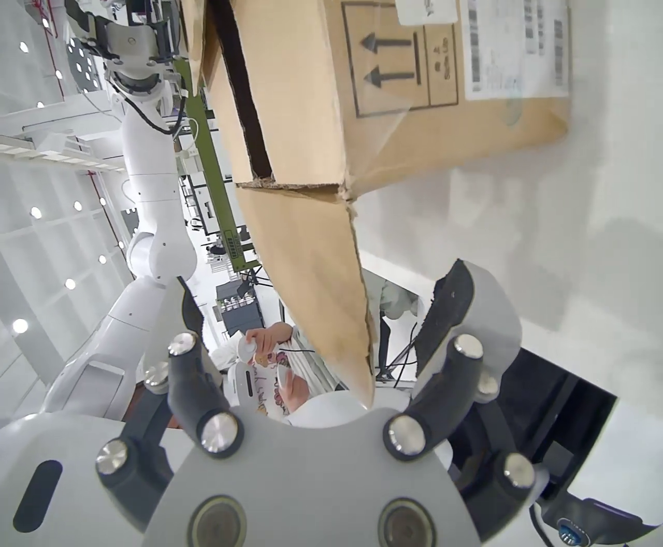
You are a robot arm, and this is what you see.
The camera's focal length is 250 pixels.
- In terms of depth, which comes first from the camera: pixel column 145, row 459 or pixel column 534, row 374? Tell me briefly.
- Pixel column 145, row 459 is closest.
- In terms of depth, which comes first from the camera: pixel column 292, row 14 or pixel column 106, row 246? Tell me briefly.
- Pixel column 292, row 14 is closest.
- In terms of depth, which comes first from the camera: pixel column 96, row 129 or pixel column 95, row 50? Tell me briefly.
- Pixel column 95, row 50 is closest.
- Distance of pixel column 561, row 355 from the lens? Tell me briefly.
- It's 17.8 centimetres away.
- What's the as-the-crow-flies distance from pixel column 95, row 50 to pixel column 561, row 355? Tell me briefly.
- Roughly 57.5 centimetres.
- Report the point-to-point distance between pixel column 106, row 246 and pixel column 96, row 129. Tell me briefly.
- Close to 270.2 centimetres.
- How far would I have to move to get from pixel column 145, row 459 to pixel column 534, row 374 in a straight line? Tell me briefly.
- It's about 54.8 centimetres.
